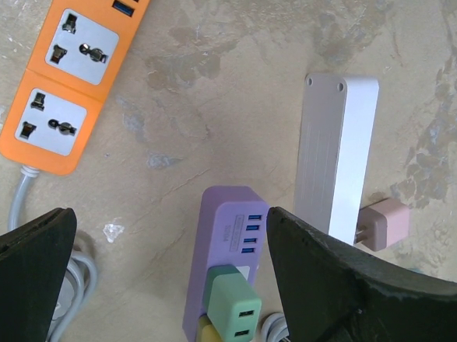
Q1. Explaining to a person looking back at the camera: is the purple power strip seen at column 233, row 209 on their right or left relative to the white power strip seen at column 339, row 96?
A) left
B) right
A1. B) right

Q2. Camera's-eye view: which sideways move, left or right, would carry the gripper clear of the purple power strip seen at column 233, row 209?
A) right
B) left
A2. B) left

Q3. Discarding the one that sits lower in the picture, which of the green adapter or the white power strip seen at column 339, row 96 is kept?
A) the white power strip
B) the green adapter
A3. A) the white power strip

Q4. Were the wrist camera rolled upside down about its lens axis, would the green adapter show up to the right or left of the white power strip seen at column 339, row 96?
A) right
B) left
A4. A) right

